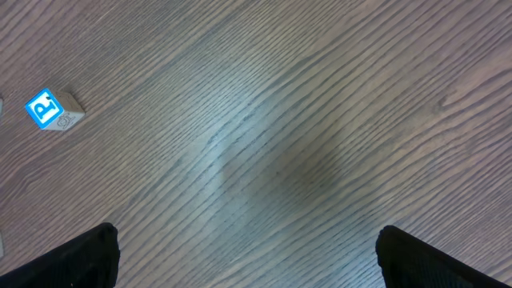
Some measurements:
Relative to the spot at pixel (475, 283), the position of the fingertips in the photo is higher.
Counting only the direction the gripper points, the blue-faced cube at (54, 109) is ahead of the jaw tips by 16.7 cm.
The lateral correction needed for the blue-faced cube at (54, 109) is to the left.
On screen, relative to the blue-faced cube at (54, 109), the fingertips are lower.
